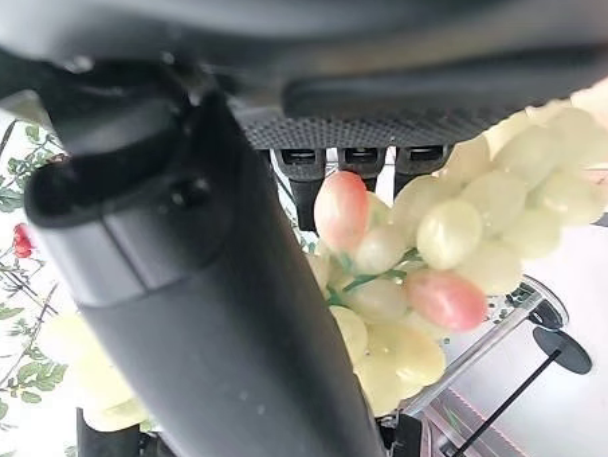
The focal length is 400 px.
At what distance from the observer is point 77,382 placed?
16.1cm

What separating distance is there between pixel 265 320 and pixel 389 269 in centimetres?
8.4

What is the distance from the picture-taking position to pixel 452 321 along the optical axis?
0.426 ft

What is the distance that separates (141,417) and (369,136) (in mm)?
153

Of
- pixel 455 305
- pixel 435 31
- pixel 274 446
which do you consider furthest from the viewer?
pixel 455 305

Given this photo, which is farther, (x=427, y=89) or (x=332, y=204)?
(x=332, y=204)

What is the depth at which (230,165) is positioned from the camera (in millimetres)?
64

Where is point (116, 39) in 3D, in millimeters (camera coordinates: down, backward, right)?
(-24, -54, -24)

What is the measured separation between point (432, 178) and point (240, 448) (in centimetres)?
11.1

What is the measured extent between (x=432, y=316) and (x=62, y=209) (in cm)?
11.5

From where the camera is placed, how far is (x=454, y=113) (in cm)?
7.3

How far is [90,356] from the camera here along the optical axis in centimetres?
15.4

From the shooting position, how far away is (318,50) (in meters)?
0.055

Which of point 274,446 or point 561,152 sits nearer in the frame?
point 274,446

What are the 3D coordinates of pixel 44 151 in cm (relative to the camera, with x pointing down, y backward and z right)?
(-15.7, -86.5, -53.4)

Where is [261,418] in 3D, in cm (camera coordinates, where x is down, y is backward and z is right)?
(3.5, -7.1, -0.8)

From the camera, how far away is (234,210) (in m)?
0.064

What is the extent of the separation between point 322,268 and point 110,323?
0.089 meters

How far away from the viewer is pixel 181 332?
0.063 metres

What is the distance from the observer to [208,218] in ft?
0.203

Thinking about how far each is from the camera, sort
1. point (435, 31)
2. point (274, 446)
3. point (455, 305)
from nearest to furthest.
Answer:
point (435, 31)
point (274, 446)
point (455, 305)

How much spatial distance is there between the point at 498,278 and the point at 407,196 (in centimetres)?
4.2

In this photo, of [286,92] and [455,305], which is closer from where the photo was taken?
[286,92]
